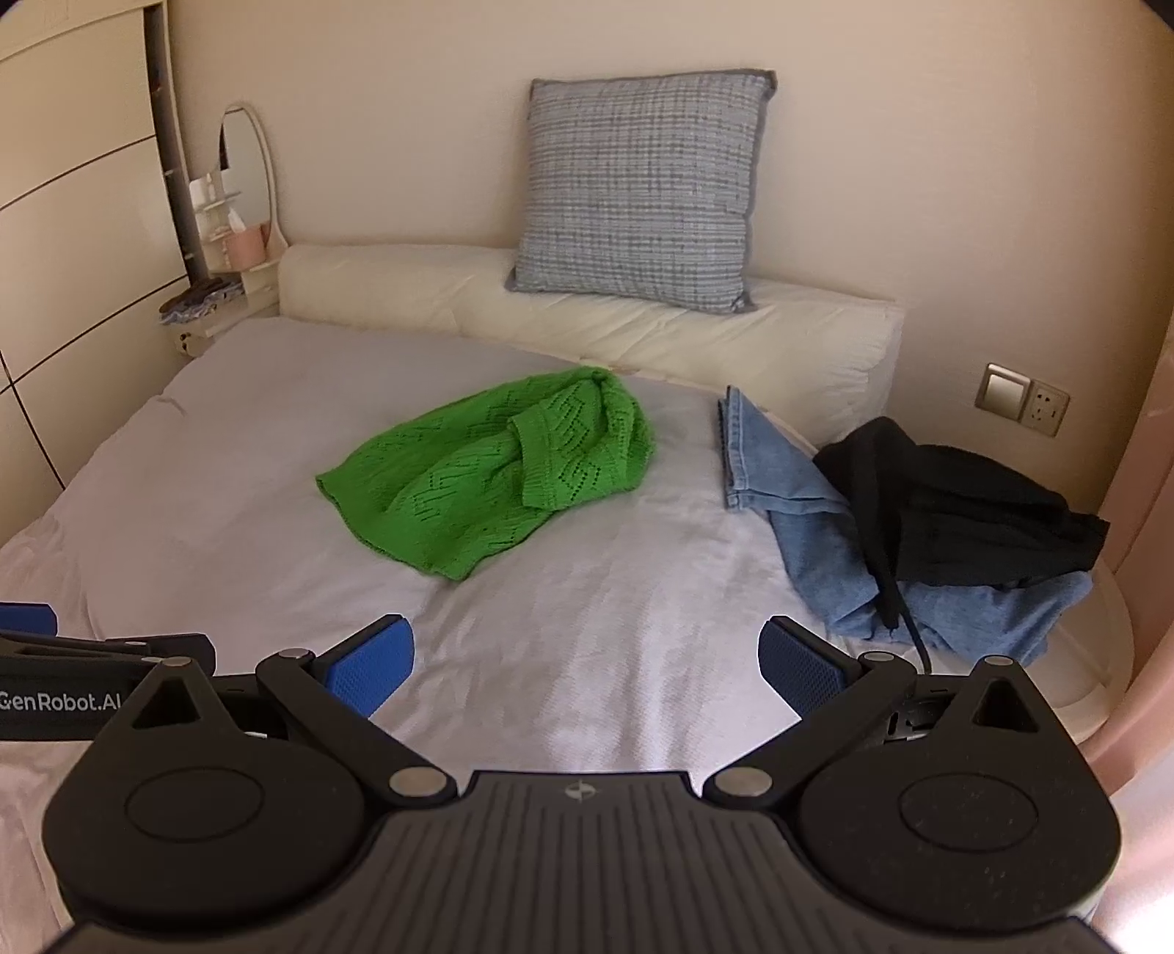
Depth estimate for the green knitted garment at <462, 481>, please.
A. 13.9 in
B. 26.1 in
B.

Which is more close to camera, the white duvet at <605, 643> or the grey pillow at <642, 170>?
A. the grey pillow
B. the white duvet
B.

